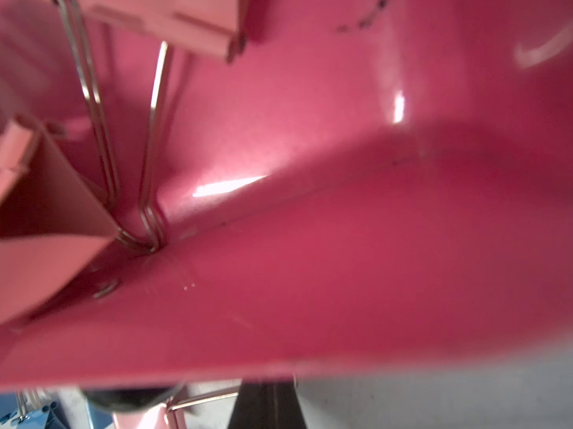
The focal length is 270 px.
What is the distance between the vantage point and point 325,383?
0.09 m

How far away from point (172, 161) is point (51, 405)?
0.18 m

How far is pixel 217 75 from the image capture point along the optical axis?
0.06m

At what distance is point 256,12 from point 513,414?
11.3cm

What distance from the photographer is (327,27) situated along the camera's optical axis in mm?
56

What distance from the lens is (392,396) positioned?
3.27 inches

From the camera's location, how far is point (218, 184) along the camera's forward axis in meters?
0.07

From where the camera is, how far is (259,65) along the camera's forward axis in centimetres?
6.1

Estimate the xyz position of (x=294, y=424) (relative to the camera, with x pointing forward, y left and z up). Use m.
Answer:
(0.064, -0.002, -0.048)

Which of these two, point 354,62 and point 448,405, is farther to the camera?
point 448,405

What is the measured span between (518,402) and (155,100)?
0.12 m

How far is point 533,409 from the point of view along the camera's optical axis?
7.2 cm

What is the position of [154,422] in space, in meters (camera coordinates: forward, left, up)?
(0.111, 0.058, -0.085)

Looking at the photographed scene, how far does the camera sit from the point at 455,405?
0.255 ft

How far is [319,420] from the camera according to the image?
9.2cm

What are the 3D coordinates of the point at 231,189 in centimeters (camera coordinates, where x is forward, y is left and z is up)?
(7.2, 1.5, 0.6)

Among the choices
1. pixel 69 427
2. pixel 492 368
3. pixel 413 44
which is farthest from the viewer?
pixel 69 427

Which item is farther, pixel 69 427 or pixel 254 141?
pixel 69 427

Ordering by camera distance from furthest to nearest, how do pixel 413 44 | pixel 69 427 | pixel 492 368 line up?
pixel 69 427, pixel 492 368, pixel 413 44

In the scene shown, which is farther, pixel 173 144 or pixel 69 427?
pixel 69 427

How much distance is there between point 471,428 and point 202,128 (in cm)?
10.7
